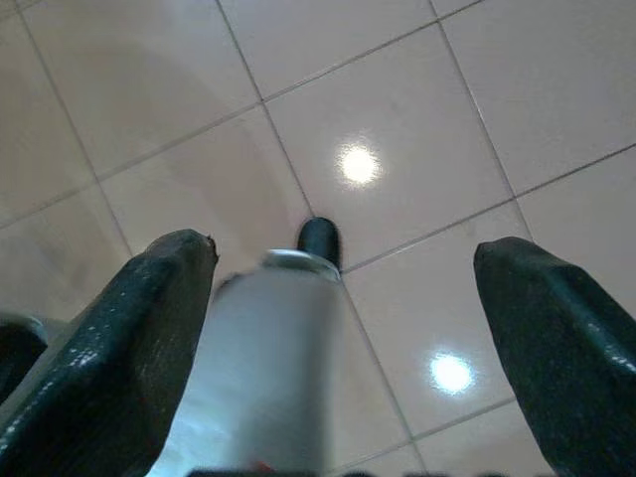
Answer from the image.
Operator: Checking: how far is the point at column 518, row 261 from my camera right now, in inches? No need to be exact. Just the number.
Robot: 3
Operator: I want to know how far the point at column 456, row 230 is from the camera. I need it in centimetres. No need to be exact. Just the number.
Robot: 60
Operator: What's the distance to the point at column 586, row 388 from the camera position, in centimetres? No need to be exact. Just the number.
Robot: 6
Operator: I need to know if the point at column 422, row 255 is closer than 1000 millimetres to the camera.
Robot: Yes
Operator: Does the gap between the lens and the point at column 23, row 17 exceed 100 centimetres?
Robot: No
